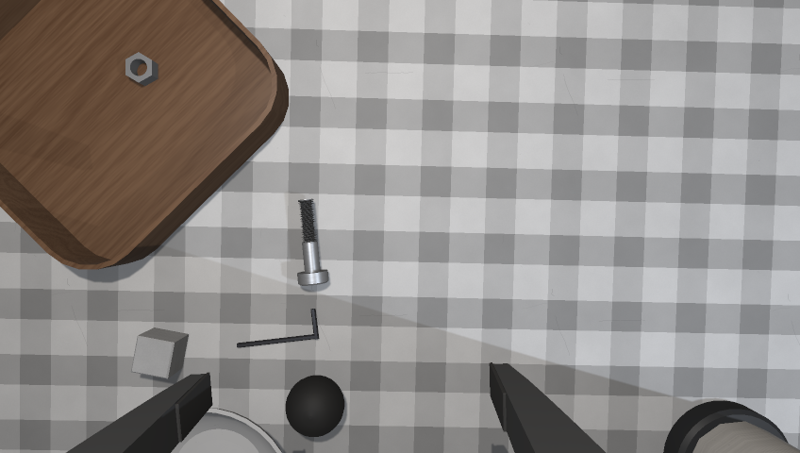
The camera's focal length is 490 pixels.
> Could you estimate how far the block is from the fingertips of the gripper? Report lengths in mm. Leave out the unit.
255
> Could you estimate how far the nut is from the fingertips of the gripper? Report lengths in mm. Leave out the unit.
324
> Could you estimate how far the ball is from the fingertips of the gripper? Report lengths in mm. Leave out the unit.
204
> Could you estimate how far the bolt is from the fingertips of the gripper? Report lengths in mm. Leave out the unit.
215
